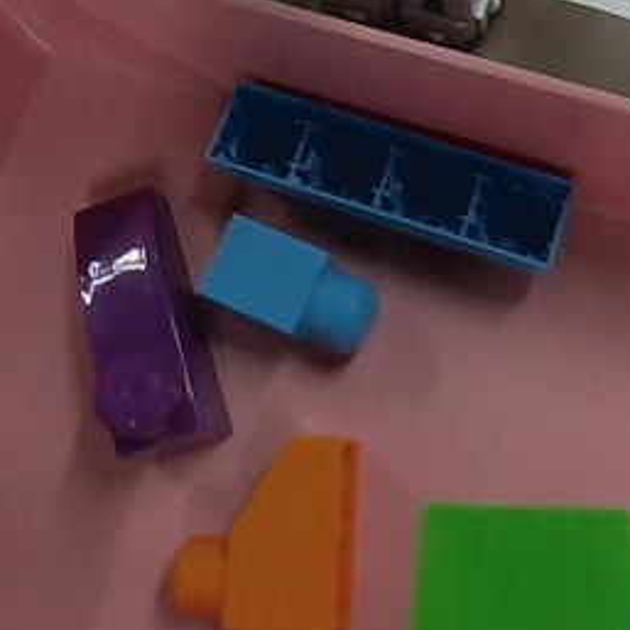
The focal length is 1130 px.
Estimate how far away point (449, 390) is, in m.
0.413
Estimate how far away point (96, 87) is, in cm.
45.4
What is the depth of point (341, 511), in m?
0.377
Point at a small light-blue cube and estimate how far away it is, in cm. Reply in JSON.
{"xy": [268, 275], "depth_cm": 39.5}
